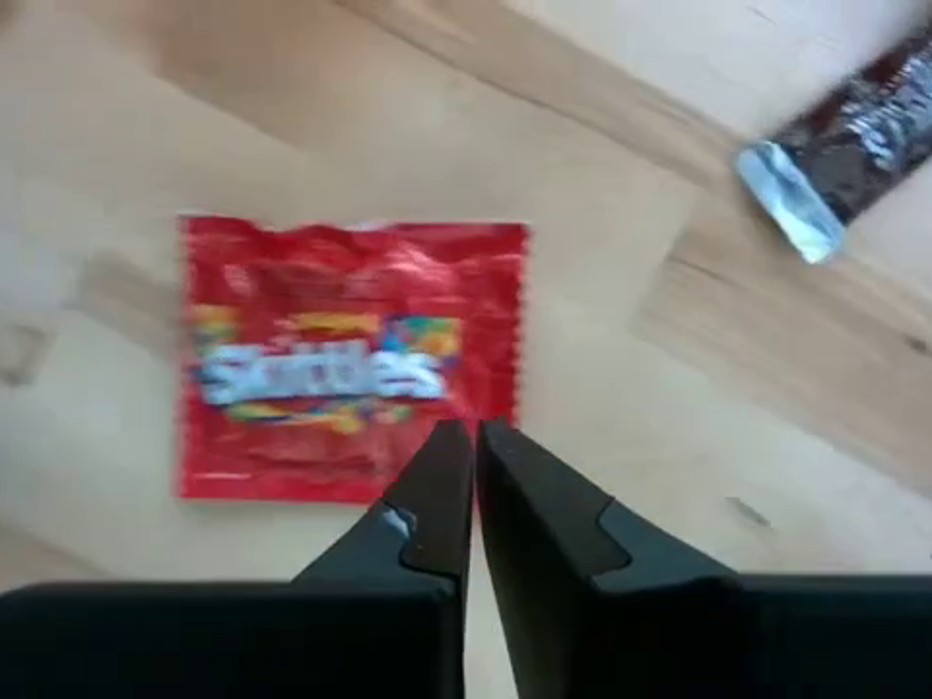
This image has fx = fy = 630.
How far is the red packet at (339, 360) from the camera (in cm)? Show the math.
Real size ~ 8.5 cm
Opposite edges: (183, 356), (517, 365)
Size in pixels = sqrt((517 - 183)**2 + (365 - 356)**2) = 334 px
Distance = focal length * real size / size in pixels = 630 * 8.5 / 334 = 16.0 cm
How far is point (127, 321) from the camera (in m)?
0.16
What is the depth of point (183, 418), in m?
0.16
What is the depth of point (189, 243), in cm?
15.8
